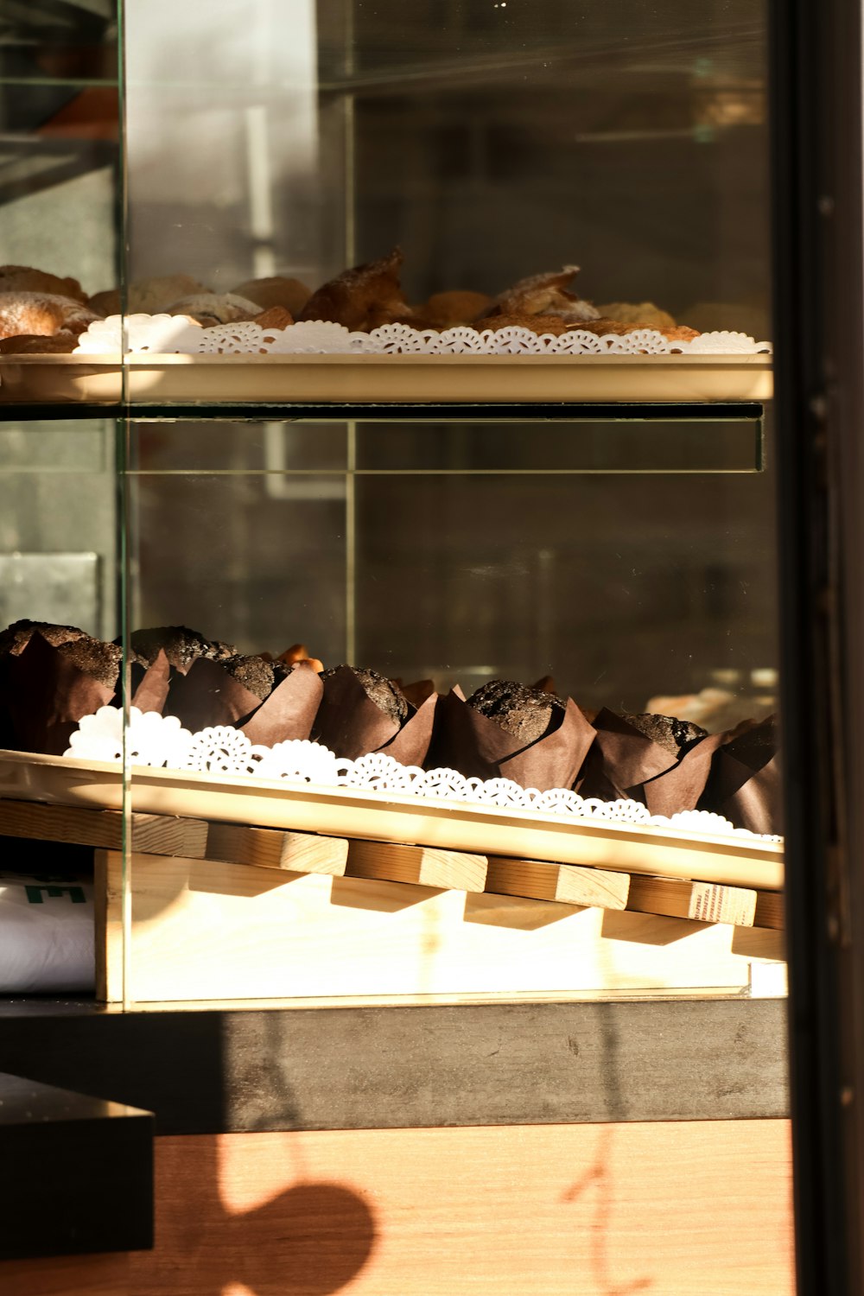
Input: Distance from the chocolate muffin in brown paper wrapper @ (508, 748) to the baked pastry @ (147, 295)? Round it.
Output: About 31 centimetres.
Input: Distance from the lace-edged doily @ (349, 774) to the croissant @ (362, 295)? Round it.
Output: About 27 centimetres.
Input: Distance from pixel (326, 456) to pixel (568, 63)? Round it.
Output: About 27 centimetres.
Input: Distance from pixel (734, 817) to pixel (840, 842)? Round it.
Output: About 51 centimetres.
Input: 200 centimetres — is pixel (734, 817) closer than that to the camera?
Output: Yes.
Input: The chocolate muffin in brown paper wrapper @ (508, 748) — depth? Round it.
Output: Around 104 centimetres.
